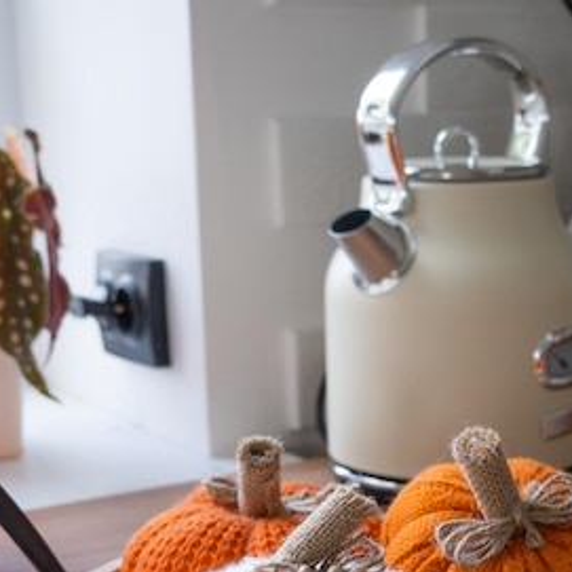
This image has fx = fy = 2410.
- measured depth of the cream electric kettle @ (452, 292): 4.9 ft
